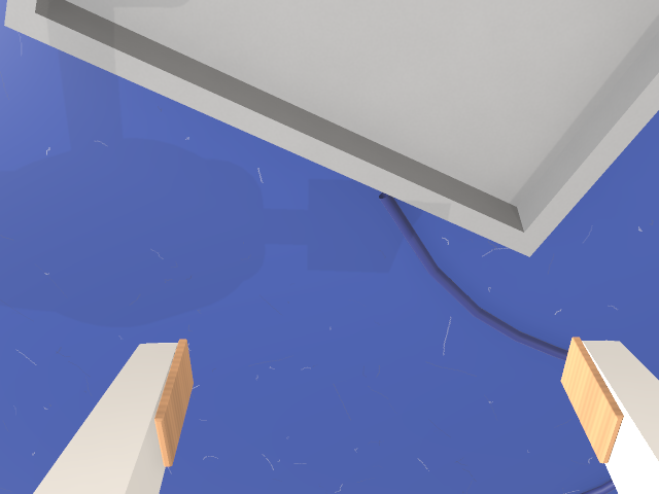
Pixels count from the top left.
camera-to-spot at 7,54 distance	17.4 cm.
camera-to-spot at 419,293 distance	21.6 cm.
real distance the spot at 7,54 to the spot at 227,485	21.8 cm.
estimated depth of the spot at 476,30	15.6 cm.
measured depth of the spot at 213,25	16.1 cm.
